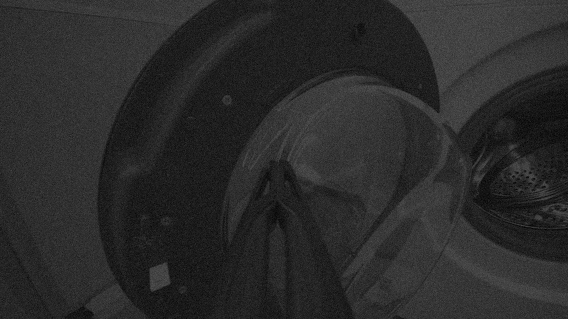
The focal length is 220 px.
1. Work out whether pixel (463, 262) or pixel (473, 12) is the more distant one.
pixel (463, 262)
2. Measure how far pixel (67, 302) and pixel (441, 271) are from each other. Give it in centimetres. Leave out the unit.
90.2
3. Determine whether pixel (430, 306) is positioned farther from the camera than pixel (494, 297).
Yes.
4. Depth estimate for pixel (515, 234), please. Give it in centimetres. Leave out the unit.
37.8
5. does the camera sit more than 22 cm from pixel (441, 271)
Yes.
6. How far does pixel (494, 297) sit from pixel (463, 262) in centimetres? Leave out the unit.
9.1
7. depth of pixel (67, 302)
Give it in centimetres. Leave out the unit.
51.2
